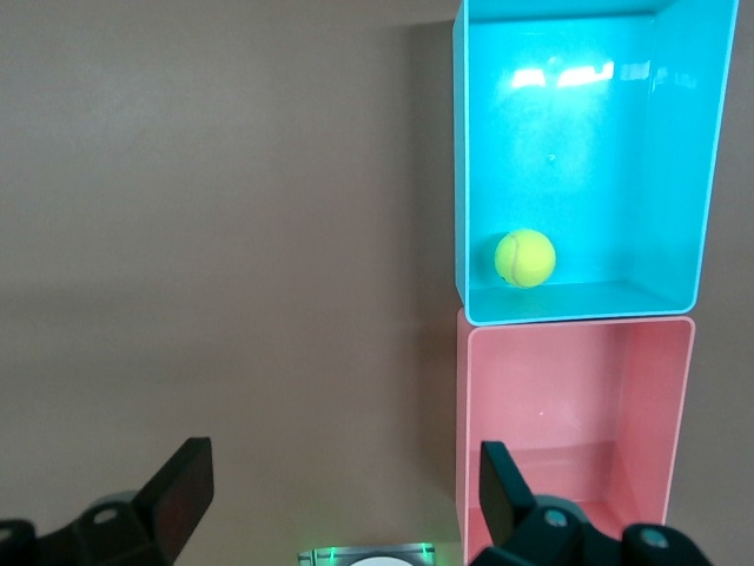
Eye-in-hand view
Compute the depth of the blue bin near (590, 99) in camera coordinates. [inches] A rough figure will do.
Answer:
Depth: 20 in.
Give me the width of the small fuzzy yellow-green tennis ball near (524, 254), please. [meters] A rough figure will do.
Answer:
Maybe 0.06 m.
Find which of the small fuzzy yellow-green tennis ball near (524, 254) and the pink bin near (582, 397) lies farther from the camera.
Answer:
the pink bin
